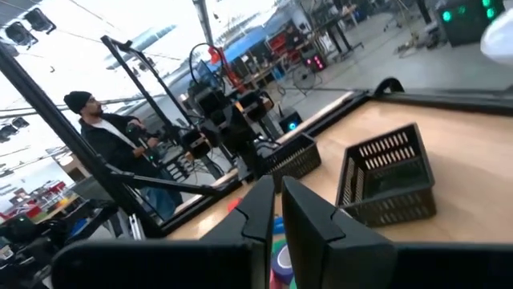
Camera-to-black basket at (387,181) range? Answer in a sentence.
The z-distance from the camera to the black basket at (387,181) is 392 mm.
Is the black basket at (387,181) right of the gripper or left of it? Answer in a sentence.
To grasp the black basket at (387,181), the jaws have to slide right.
